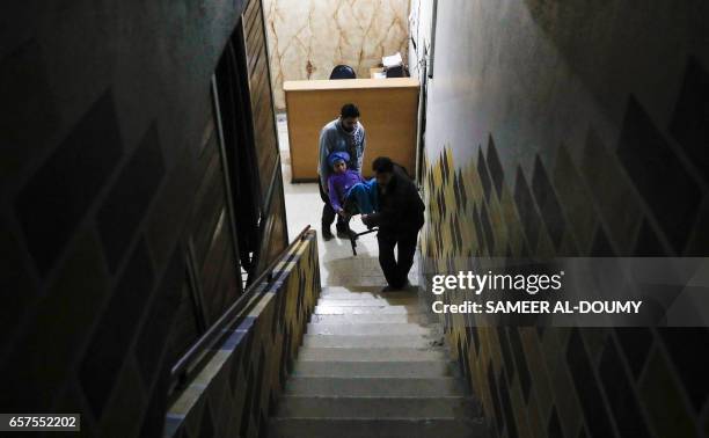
Prompt: Need the farther of point <118, 241> and the metal handrail from the camera.
Response: metal handrail

Prompt: camera to point <628, 49> distance pls
Answer in centimeters. Number only.
Response: 395

Prompt: I need to know if point <614, 118> is closer than 600 cm to the camera.
Response: yes

Prompt: Quick one: depth of point <99, 134>? Answer in centimeters. Number only.
Response: 372

